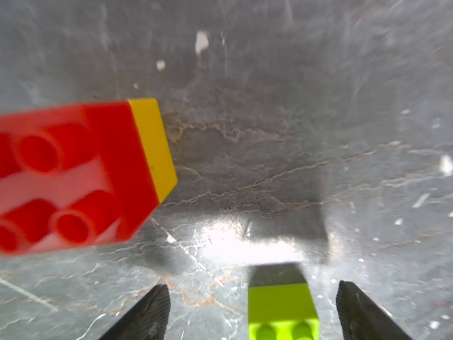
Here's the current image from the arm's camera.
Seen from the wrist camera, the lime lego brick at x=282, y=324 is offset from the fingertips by 1.2 cm right.
